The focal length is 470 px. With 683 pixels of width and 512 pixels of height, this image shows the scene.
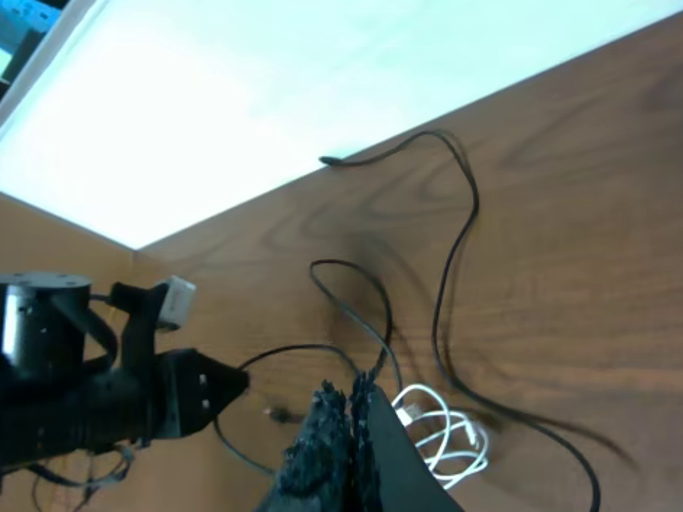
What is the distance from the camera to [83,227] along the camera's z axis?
104.0 cm

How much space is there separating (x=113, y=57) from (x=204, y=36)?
0.448 feet

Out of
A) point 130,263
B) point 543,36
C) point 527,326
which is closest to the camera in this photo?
point 527,326

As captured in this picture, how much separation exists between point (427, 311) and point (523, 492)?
0.615ft

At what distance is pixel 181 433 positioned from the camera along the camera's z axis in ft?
1.140

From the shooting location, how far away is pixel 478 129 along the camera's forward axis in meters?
0.551

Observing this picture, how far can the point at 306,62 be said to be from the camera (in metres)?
0.551

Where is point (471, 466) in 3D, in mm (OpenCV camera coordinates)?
(111, 181, 403)

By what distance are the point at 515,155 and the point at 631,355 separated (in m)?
0.235

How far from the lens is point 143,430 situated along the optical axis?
1.137 ft

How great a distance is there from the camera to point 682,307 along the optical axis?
1.145ft

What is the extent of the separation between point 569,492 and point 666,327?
0.142m

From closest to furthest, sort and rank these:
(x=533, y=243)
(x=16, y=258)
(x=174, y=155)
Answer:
(x=533, y=243), (x=174, y=155), (x=16, y=258)

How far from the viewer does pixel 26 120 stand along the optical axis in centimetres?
71.9

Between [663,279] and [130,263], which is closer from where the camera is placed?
[663,279]

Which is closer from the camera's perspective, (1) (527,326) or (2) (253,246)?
(1) (527,326)

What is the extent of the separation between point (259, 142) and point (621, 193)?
478 millimetres

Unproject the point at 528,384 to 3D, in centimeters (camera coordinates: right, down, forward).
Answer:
(15.9, 10.8, 39.9)

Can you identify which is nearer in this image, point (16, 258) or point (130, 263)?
point (16, 258)

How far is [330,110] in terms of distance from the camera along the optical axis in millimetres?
619

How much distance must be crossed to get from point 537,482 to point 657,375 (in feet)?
0.395

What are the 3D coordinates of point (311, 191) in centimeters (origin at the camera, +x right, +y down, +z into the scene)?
(-4.6, -9.9, 72.5)

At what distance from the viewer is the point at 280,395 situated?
0.593m
